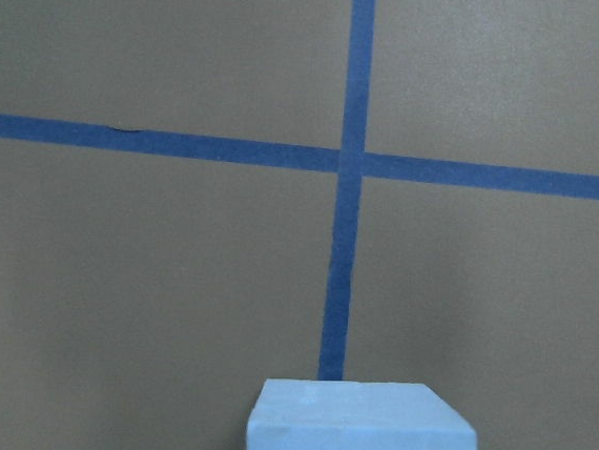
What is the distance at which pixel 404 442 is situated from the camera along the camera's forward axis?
0.414 ft

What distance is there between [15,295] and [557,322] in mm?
214

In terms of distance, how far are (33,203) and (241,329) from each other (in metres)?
0.099

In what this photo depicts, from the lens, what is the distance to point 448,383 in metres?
0.186

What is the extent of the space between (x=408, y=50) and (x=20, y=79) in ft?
0.536

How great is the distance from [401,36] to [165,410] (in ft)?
0.587

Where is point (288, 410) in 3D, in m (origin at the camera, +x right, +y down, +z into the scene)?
(-0.003, 0.054, 0.141)

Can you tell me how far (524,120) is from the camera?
0.198m

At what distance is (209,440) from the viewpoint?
0.186 m

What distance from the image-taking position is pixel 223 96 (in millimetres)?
202

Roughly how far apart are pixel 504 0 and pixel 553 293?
12.4 cm

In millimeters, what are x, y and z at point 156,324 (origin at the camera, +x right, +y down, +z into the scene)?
(-56, 39, 192)

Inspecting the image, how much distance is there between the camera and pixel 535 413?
0.605 feet

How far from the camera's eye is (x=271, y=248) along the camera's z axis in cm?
19.4

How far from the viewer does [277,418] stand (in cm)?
13.2

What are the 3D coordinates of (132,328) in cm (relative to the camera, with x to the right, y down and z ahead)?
(-6.5, 4.1, 19.2)

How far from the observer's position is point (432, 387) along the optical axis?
0.186 metres

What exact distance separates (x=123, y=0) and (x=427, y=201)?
154mm
